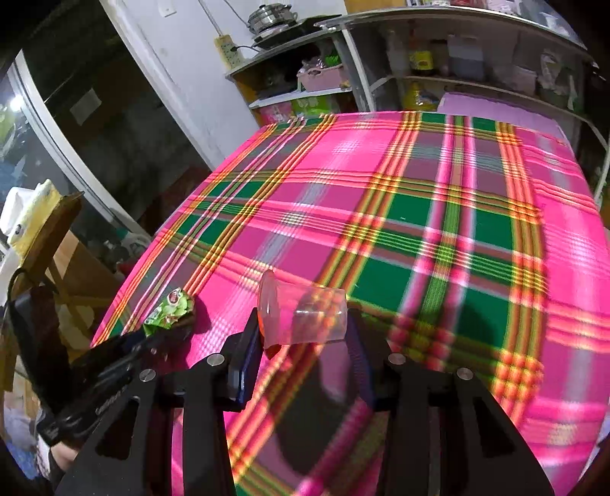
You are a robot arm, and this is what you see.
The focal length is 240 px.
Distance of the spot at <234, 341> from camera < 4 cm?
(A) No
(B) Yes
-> A
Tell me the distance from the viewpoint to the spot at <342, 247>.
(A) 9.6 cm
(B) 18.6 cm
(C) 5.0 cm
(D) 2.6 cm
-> B
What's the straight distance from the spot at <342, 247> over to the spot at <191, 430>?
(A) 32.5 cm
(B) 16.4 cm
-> B
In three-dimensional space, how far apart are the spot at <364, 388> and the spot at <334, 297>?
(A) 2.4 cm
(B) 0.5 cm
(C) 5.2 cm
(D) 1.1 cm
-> C
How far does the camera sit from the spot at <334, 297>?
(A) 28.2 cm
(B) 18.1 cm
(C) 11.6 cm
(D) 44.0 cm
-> C
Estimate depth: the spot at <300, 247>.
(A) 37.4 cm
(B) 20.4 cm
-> B
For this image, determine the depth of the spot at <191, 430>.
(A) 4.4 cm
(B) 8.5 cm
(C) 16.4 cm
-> A
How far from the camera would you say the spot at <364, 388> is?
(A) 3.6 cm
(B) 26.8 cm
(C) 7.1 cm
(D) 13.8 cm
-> C
